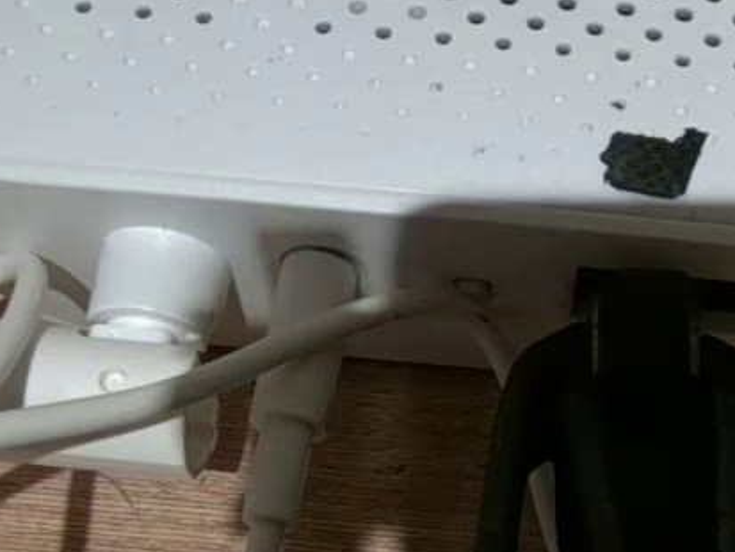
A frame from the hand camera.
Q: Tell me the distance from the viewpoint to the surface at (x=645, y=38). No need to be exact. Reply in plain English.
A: Roughly 118 mm.
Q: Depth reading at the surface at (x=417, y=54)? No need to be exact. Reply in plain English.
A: 120 mm from the camera.
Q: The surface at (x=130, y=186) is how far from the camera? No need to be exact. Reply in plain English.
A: It's about 117 mm away.
